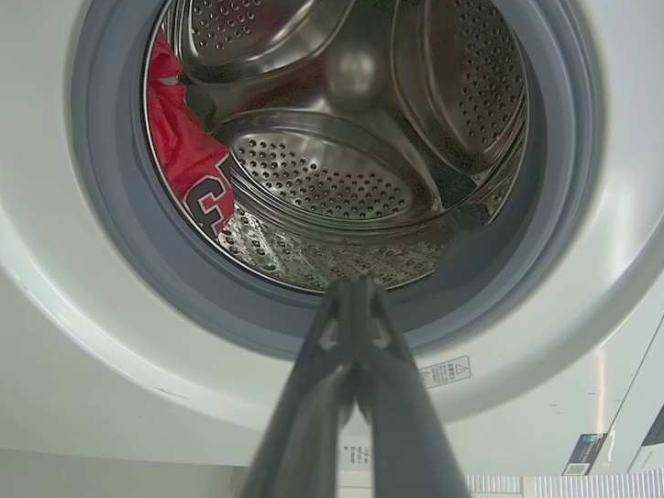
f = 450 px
Input: How far away from the viewer does point (121,49) sit?
Output: From the lens, point (121,49) is about 28.5 cm away.
Input: How far away from the viewer does point (197,362) sit?
Output: From the lens, point (197,362) is about 41.1 cm away.
Input: How far away from the viewer does point (542,171) sit?
Output: From the lens, point (542,171) is about 29.0 cm away.
Input: How far away from the viewer does point (155,93) sit?
Output: From the lens, point (155,93) is about 42.9 cm away.
Input: How far away from the viewer does point (67,195) sit?
Output: From the lens, point (67,195) is about 33.9 cm away.
Input: How far away from the viewer does point (644,104) sit?
Output: From the lens, point (644,104) is about 26.2 cm away.
Input: In the actual world, point (121,49) is how far from point (603,341)?
Output: As the crow flies, point (121,49) to point (603,341) is 38.8 cm.
Input: How far away from the viewer does point (603,341) sit?
Output: Relative to the camera, point (603,341) sits at a depth of 33.2 cm.
